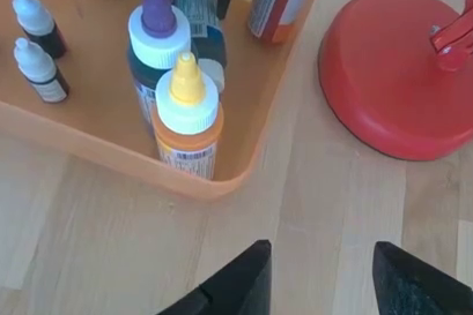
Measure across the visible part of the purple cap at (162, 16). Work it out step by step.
Real size ≈ 1.3 cm
Opposite edges: (142, 16), (174, 16)
Size in pixels = 174 − 142 = 32 px
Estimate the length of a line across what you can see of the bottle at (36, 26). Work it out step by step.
Real size ≈ 1.8 cm
Opposite edges: (26, 33), (51, 17)
Size in pixels = √((51 − 26)² + (33 − 17)²) = 30 px
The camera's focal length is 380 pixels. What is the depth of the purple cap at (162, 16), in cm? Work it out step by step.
Distance = focal length × real size ÷ size in pixels = 380 × 1.3 ÷ 32 = 15.4 cm
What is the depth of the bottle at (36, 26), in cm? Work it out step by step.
Distance = focal length × real size ÷ size in pixels = 380 × 1.8 ÷ 30 = 22.8 cm
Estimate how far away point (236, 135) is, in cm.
26.9
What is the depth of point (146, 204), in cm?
24.2
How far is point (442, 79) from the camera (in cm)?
29.1
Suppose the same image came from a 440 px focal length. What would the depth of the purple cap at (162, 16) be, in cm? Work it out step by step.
Distance = focal length × real size ÷ size in pixels = 440 × 1.3 ÷ 32 = 17.9 cm
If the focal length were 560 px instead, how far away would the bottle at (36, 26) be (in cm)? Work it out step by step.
Distance = focal length × real size ÷ size in pixels = 560 × 1.8 ÷ 30 = 33.6 cm
